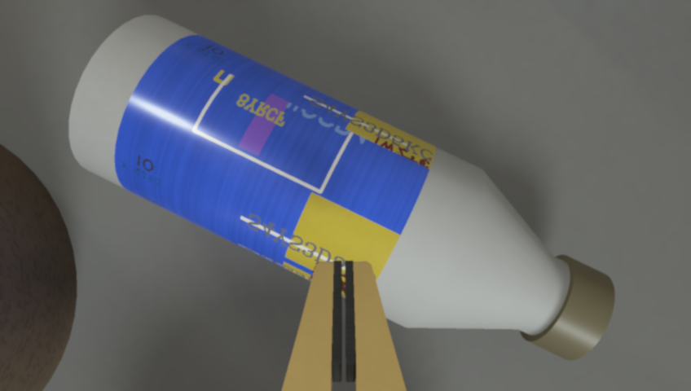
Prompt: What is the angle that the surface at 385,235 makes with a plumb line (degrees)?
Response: 85 deg

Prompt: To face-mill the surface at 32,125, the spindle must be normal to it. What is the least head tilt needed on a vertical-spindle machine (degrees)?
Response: 0 deg

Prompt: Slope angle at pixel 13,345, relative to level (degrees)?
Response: 77 deg

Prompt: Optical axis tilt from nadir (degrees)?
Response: 3 deg

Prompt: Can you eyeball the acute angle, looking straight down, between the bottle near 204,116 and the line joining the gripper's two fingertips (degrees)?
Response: 26 deg

